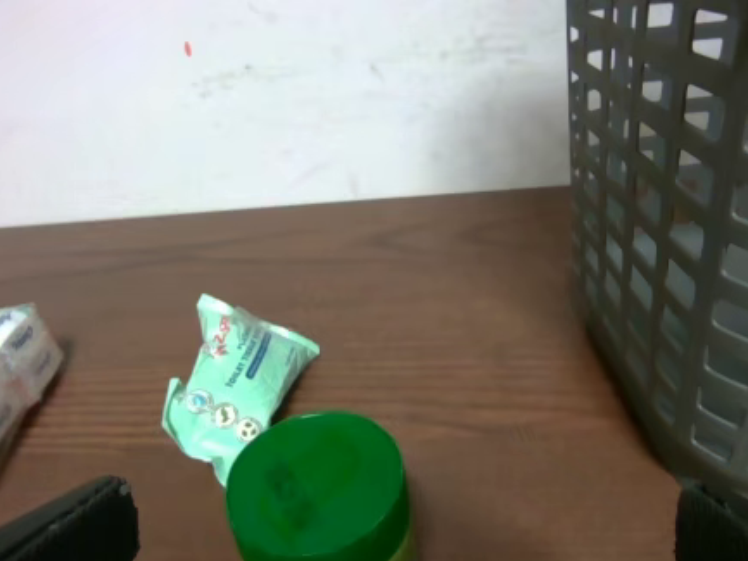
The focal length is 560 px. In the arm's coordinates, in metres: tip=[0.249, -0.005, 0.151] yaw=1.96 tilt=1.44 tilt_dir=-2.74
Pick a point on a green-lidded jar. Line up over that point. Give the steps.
Green-lidded jar: at (322, 511)
Where the gripper would land: below the picture
Error right in the picture ~ -0.033 m
Error up in the picture ~ 0.063 m
Picture right, in the arm's axes = (cos(yaw), sin(yaw)) = (cos(1.96), sin(1.96)) = (-0.379, 0.925)
Picture up, in the arm's axes = (-sin(yaw), cos(yaw)) = (-0.925, -0.379)
Move = error right * picture right + error up * picture up = -0.033 * (-0.379, 0.925) + 0.063 * (-0.925, -0.379) = (-0.046, -0.054) m
New position = tip + move = (0.249, -0.005) + (-0.046, -0.054) = (0.203, -0.059) m
Distance to move = sqrt((-0.046)**2 + (-0.054)**2) = 0.071 m
Lined up before moving (within 0.02 m)? 0.071 >= 0.02, so no
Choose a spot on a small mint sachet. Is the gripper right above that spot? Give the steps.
Small mint sachet: at (232, 380)
Where the gripper would land: below the picture
Error right in the picture ~ -0.104 m
Error up in the picture ~ 0.181 m
Picture right, in the arm's axes = (cos(yaw), sin(yaw)) = (cos(1.96), sin(1.96)) = (-0.379, 0.925)
Picture up, in the arm's axes = (-sin(yaw), cos(yaw)) = (-0.925, -0.379)
Move = error right * picture right + error up * picture up = -0.104 * (-0.379, 0.925) + 0.181 * (-0.925, -0.379) = (-0.128, -0.165) m
New position = tip + move = (0.249, -0.005) + (-0.128, -0.165) = (0.121, -0.170) m
Distance to move = sqrt((-0.128)**2 + (-0.165)**2) = 0.209 m
Lined up (within 0.02 m)? 0.209 >= 0.02, so no
